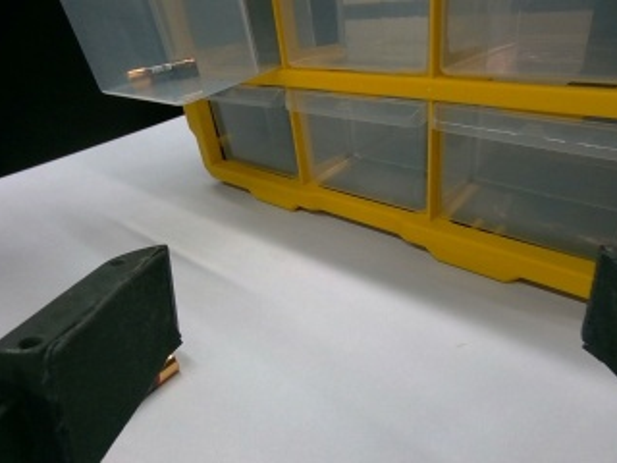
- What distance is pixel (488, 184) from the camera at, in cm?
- 24.7cm
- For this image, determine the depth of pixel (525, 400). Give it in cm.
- 18.3cm
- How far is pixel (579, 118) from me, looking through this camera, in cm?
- 19.1cm
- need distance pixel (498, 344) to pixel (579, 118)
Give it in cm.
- 11.9cm
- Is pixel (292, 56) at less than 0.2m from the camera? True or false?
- false
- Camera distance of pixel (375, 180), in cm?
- 31.1cm
